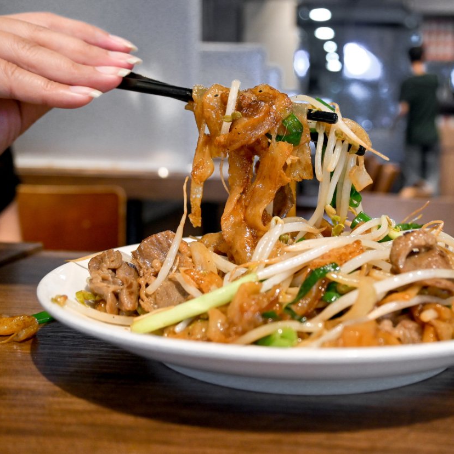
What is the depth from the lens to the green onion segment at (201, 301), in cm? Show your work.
Edge pixels: (131, 330), (257, 279)
Actual size across the line of sight ≈ 5.5 cm
Size in the image = √((257 − 131)² + (330 − 279)²) = 136 px
Focal length ≈ 870 px
Distance = focal length × actual size ÷ size in the image = 870 × 5.5 ÷ 136 = 35.2 cm
